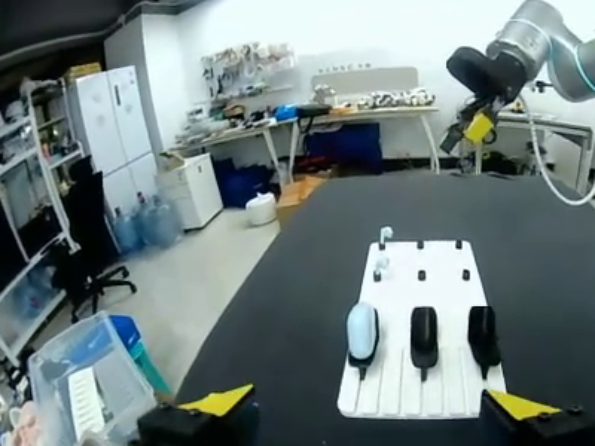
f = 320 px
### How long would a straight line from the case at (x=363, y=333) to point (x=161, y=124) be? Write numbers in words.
Three hundred sixty-three centimetres.

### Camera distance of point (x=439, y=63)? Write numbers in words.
Two hundred fifty-four centimetres.

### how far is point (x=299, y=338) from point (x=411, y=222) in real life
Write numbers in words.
Thirty-two centimetres.

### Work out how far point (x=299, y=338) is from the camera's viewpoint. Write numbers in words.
Thirty-five centimetres.

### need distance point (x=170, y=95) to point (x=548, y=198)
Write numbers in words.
Three hundred eighty-one centimetres.

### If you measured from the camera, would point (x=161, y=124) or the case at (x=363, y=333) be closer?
The case at (x=363, y=333).

